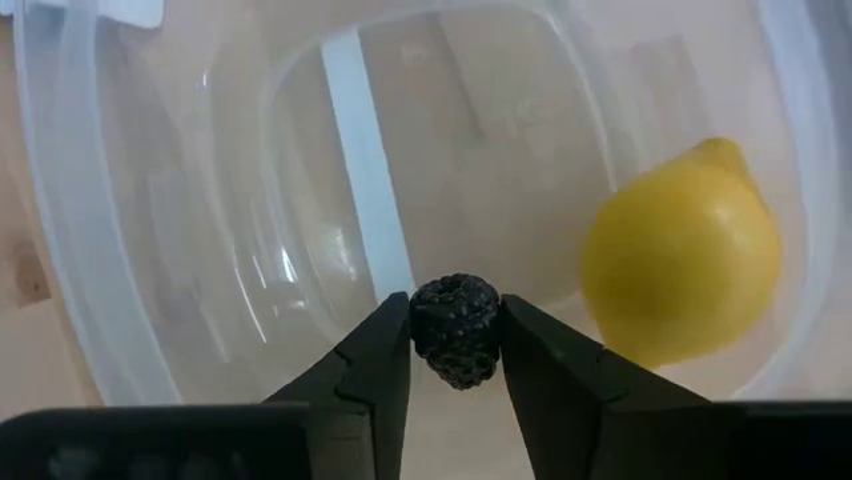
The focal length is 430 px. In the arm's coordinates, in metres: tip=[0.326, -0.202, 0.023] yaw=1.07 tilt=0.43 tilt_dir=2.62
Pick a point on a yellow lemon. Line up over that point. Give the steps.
Yellow lemon: pixel (679, 264)
Going straight down, the gripper lands at: (464, 312)
Error right in the picture ≈ 0.046 m
Error up in the picture ≈ 0.012 m
Picture right, in the arm's axes = (cos(yaw), sin(yaw)) = (cos(1.07), sin(1.07)) = (0.480, 0.877)
Picture up, in the arm's axes = (-sin(yaw), cos(yaw)) = (-0.877, 0.480)
Move = error right × picture right + error up × picture up = 0.046 × (0.480, 0.877) + 0.012 × (-0.877, 0.480) = (0.012, 0.046) m
Goal = tip + move = (0.326, -0.202) + (0.012, 0.046) = (0.338, -0.156) m
Distance to move = √(0.012² + 0.046²) = 0.048 m
Lined up before moving (within 0.02 m)? 0.048 ≥ 0.02, so no
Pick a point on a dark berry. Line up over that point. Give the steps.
Dark berry: pixel (454, 328)
Going straight down, the gripper lands at: (464, 312)
Error right in the picture ≈ -0.004 m
Error up in the picture ≈ -0.002 m
Picture right, in the arm's axes = (cos(yaw), sin(yaw)) = (cos(1.07), sin(1.07)) = (0.480, 0.877)
Picture up, in the arm's axes = (-sin(yaw), cos(yaw)) = (-0.877, 0.480)
Move = error right × picture right + error up × picture up = -0.004 × (0.480, 0.877) + (-0.002) × (-0.877, 0.480) = (0.000, -0.004) m
Goal = tip + move = (0.326, -0.202) + (0.000, -0.004) = (0.326, -0.206) m
Distance to move = √(0.000² + (-0.004)²) = 0.004 m
Lined up before moving (within 0.02 m)? 0.004 < 0.02, so yes
